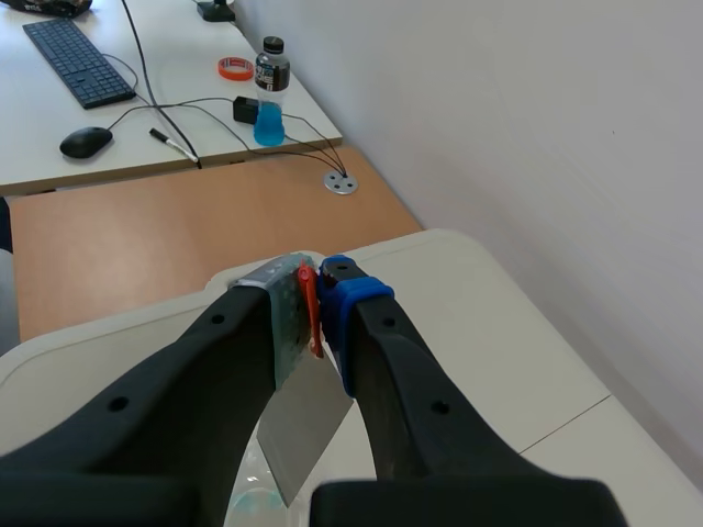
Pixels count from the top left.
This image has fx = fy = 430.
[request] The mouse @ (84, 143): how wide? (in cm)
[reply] about 5.7 cm
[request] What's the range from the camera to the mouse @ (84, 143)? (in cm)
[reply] about 81.6 cm
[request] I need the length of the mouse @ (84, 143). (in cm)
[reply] about 9.6 cm
